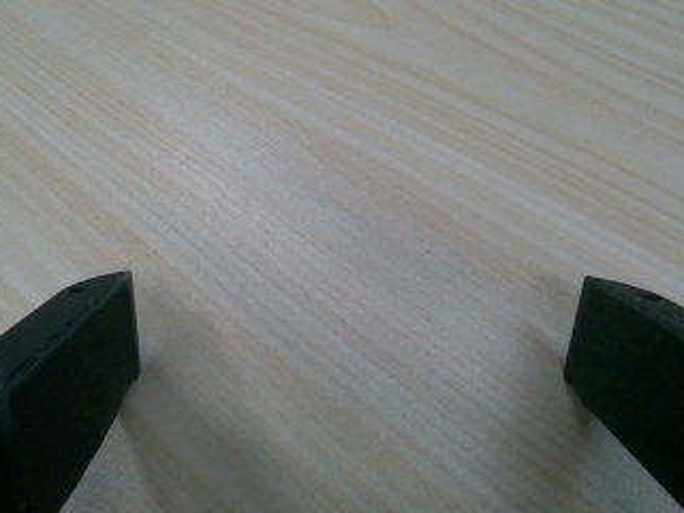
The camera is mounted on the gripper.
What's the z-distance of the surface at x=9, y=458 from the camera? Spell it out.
forty-nine millimetres
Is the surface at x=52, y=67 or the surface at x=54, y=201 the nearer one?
the surface at x=54, y=201
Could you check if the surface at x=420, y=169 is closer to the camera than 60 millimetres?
no
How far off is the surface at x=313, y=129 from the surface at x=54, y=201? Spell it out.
seventy-one millimetres
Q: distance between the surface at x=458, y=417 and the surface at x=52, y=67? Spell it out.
one hundred fifty millimetres
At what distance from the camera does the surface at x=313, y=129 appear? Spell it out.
one hundred thirty millimetres
